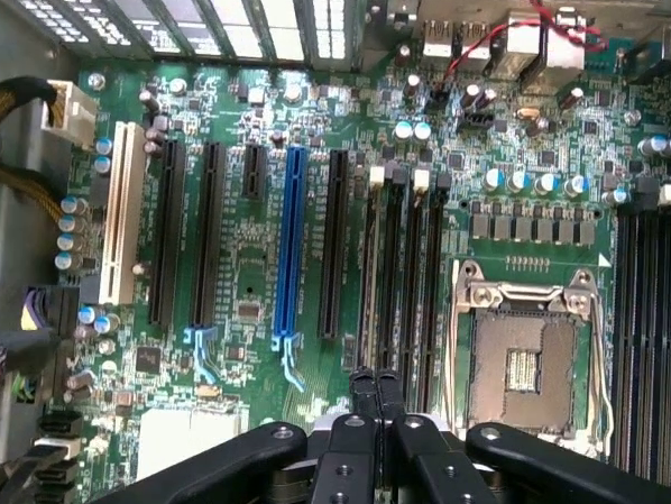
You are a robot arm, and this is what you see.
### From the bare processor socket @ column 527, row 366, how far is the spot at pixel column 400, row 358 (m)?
The vector from the bare processor socket @ column 527, row 366 to the spot at pixel column 400, row 358 has a length of 0.062 meters.

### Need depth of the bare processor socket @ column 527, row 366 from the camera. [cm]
The z-distance from the camera to the bare processor socket @ column 527, row 366 is 21.1 centimeters.

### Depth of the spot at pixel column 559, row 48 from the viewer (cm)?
Seen from the camera, the spot at pixel column 559, row 48 lies at a depth of 19.3 centimeters.

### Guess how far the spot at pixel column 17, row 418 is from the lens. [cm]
From the lens, the spot at pixel column 17, row 418 is about 20.0 centimeters away.

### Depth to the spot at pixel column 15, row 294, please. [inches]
The depth of the spot at pixel column 15, row 294 is 7.9 inches.

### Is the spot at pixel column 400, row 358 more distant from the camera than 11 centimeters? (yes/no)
yes

